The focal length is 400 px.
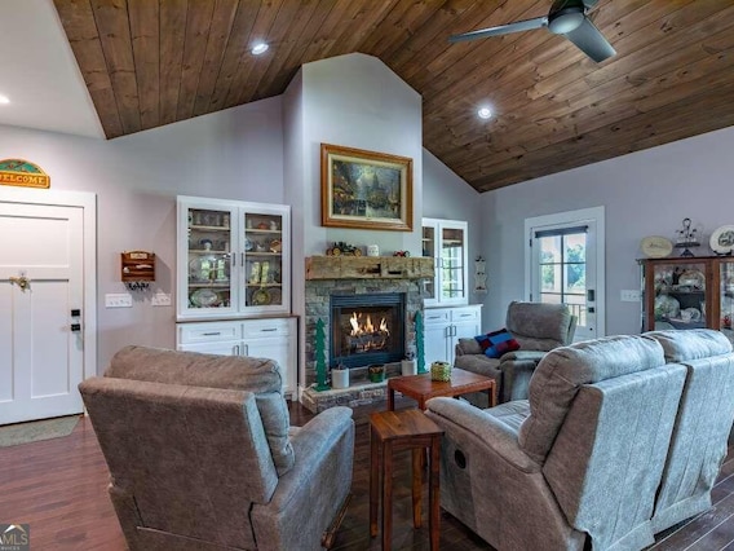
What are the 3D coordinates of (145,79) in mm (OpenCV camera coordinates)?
(-1741, -1539, 3090)

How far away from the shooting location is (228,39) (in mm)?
3028

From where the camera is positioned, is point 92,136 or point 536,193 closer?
point 92,136

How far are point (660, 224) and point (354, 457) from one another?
4.06 metres

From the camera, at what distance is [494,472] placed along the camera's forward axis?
1.86 metres

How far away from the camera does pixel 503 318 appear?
20.4 ft

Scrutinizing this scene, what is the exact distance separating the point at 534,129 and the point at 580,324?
2.53m

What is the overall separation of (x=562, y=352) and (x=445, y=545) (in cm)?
119

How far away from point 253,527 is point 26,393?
345 cm

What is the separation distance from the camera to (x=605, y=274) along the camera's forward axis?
4895 millimetres

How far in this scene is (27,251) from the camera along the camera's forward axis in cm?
359

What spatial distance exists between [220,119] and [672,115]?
15.3 feet

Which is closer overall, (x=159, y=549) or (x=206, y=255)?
(x=159, y=549)

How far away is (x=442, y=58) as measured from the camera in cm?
423

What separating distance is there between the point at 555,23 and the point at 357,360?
11.5ft

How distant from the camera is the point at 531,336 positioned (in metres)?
4.38

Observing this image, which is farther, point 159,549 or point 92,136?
point 92,136

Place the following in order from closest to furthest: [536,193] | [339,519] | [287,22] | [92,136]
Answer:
[339,519], [287,22], [92,136], [536,193]

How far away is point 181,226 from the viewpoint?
13.1 ft

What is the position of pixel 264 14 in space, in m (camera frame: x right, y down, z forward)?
(-0.75, -1.90, 2.89)

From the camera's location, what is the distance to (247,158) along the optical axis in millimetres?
4579

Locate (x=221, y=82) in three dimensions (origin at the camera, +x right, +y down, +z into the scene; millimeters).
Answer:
(-1375, -1828, 3729)

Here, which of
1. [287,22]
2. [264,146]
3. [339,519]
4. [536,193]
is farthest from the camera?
[536,193]
